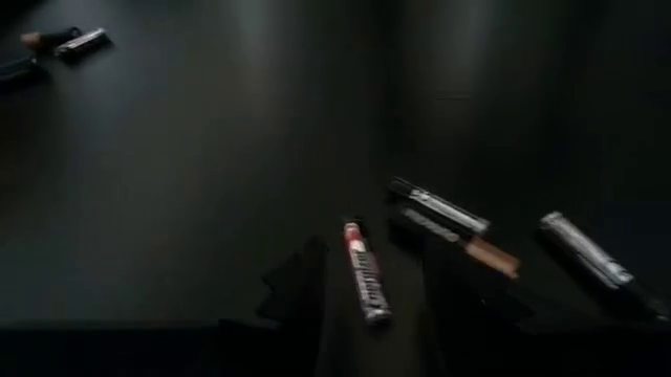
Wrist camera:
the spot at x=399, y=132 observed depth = 18 cm
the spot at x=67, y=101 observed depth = 25 cm
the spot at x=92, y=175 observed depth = 19 cm
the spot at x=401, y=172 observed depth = 16 cm
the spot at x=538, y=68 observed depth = 20 cm
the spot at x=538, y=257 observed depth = 13 cm
